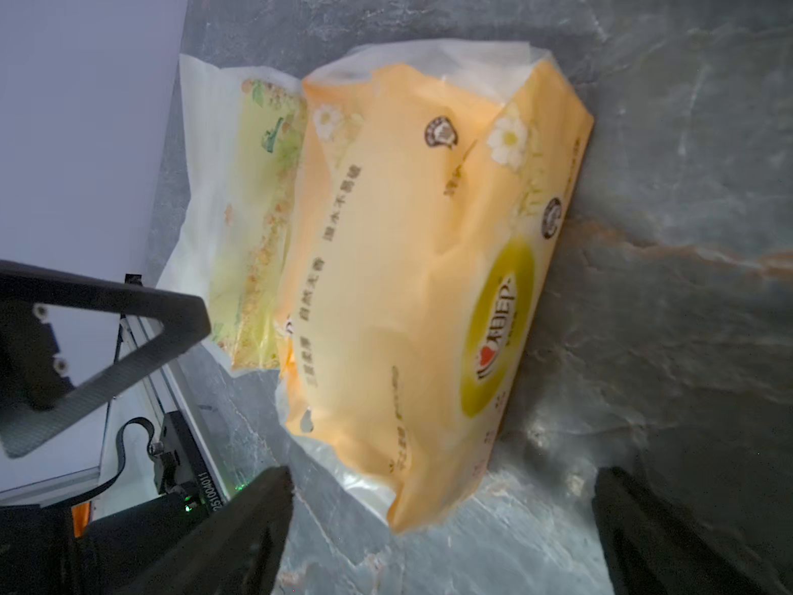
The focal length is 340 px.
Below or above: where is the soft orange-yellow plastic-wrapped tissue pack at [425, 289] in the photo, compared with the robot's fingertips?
above
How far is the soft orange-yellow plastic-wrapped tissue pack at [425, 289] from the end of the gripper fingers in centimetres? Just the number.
5.5
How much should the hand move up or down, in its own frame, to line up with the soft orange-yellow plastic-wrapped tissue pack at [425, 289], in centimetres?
5.4 up
